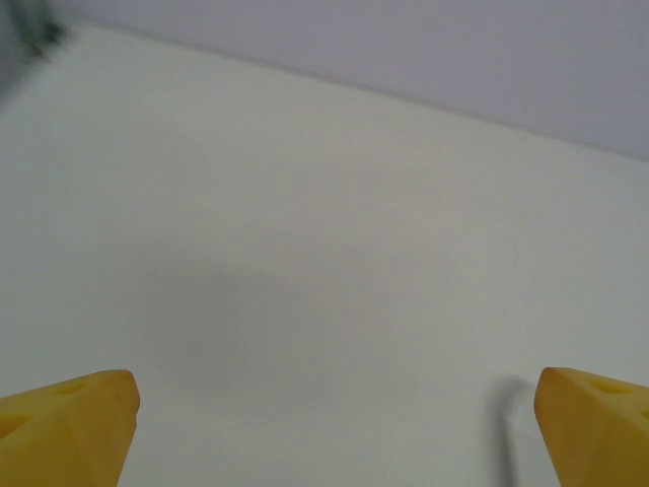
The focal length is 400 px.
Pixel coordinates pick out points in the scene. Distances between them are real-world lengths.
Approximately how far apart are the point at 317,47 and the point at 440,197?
20.1 cm

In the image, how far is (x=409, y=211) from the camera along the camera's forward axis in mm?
359

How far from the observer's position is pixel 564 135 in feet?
1.603

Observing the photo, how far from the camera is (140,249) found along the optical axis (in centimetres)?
27.5

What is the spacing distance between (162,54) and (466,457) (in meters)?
0.449

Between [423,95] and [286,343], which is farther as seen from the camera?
[423,95]

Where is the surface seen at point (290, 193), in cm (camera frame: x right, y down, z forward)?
(-2.6, -4.3, 33.8)

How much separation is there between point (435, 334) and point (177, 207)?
21.4 centimetres

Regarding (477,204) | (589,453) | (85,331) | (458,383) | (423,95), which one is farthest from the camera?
(423,95)

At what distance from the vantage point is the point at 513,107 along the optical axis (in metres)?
0.459

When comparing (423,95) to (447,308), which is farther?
(423,95)

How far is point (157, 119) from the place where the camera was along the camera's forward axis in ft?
1.158

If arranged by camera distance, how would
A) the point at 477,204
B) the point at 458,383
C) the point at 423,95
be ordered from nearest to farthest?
the point at 458,383 < the point at 477,204 < the point at 423,95

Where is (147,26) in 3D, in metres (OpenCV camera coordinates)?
(-0.174, -0.217, 0.394)

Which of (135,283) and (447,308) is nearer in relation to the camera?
(135,283)

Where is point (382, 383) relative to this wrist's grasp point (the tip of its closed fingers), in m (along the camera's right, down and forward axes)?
(0.038, 0.056, 0.165)

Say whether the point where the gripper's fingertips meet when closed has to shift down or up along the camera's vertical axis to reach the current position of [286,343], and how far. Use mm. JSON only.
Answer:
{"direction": "down", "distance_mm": 30}

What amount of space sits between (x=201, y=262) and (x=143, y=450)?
0.121m

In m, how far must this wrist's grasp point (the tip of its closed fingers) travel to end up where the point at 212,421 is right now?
0.158

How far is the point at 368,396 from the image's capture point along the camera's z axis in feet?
0.824

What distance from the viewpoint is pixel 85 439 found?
0.076 metres

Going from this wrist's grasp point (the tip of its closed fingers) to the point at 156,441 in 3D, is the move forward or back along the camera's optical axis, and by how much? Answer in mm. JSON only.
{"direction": "forward", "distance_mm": 117}

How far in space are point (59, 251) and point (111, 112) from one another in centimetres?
14.7

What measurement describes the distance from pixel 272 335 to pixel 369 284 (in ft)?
0.280

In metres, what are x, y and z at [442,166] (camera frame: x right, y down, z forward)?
(0.125, -0.079, 0.408)

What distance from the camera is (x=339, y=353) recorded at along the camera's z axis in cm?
26.4

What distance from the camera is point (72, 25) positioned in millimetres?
394
